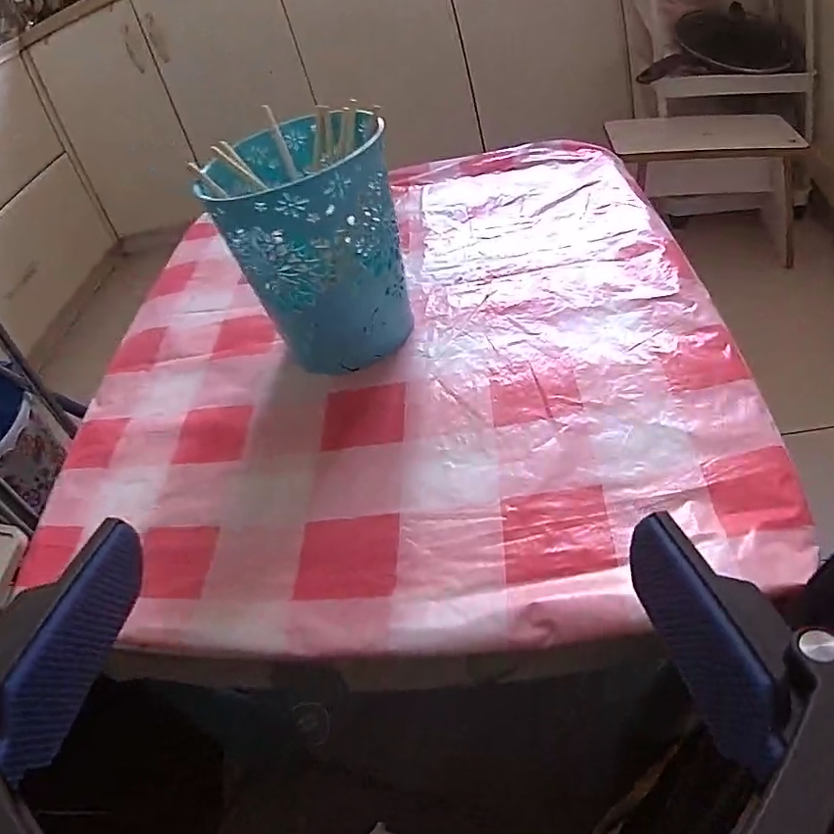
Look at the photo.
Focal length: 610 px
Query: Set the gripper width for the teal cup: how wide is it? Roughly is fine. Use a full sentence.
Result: From the image, the width of the teal cup is estimated at 4 inches.
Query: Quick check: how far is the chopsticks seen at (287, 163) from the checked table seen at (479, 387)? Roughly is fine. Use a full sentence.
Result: The checked table lies at a distance from the chopsticks of about 8 inches.
